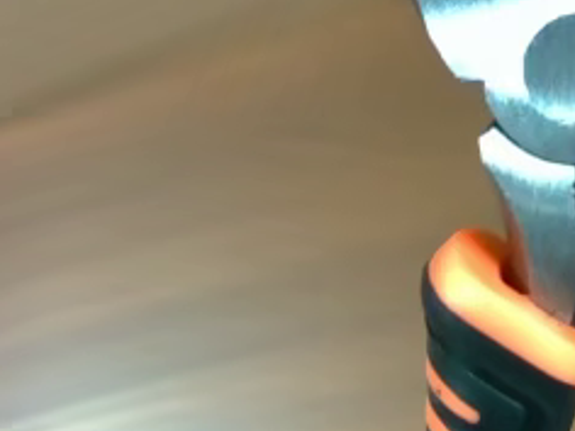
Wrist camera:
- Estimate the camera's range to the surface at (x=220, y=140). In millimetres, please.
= 554
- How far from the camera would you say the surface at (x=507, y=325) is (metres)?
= 0.07
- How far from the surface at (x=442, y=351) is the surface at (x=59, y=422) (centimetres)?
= 49
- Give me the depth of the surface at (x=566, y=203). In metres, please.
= 0.07
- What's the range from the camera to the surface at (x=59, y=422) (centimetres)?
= 52
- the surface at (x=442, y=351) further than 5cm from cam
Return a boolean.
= True
